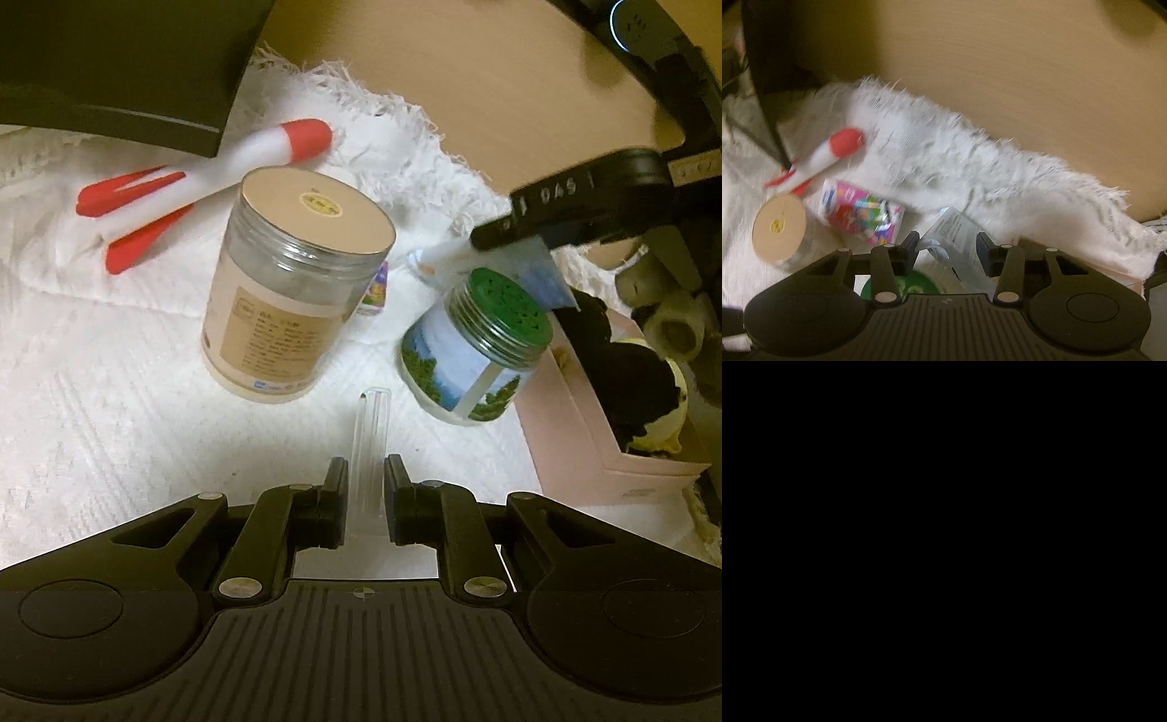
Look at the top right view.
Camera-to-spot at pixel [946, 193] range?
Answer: 21.7 cm.
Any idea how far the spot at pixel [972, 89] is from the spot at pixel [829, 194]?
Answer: 20.4 cm.
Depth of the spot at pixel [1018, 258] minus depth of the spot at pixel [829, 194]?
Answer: -14.4 cm.
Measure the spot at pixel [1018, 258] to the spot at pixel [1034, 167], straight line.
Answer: 13.4 cm.
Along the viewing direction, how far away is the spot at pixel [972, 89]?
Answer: 18.7 cm.
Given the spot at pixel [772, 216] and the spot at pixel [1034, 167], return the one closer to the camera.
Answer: The spot at pixel [772, 216].
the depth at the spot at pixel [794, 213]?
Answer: 14.4 cm.
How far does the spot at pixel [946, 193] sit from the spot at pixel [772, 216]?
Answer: 17.6 cm.
